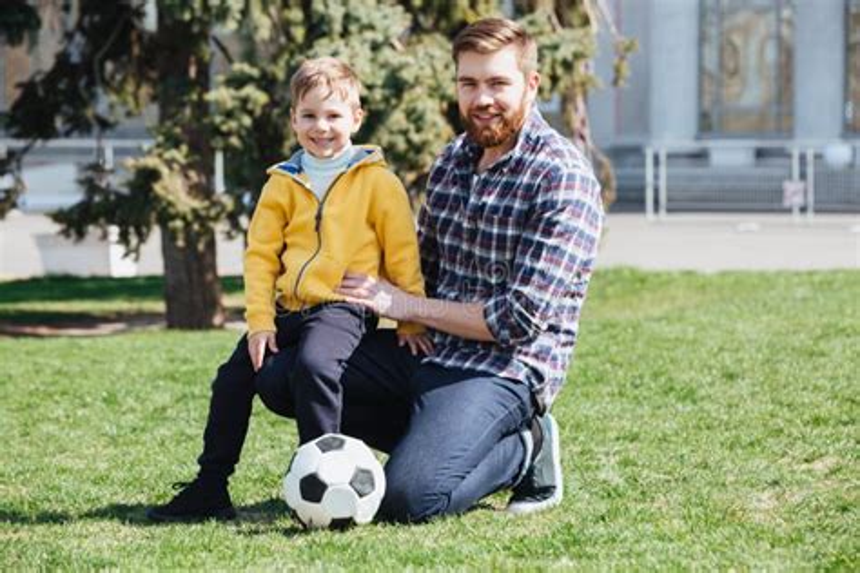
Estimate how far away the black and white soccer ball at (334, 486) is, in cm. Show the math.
Endpoints: (282, 483), (385, 482)
Physical size ≈ 32.0 cm
Size in the image = √((385 - 282)² + (483 - 482)²) = 103 px
Focal length ≈ 1790 px
Distance from the camera = focal length · physical size / size in the image = 1790 · 32.0 / 103 = 556.1 cm
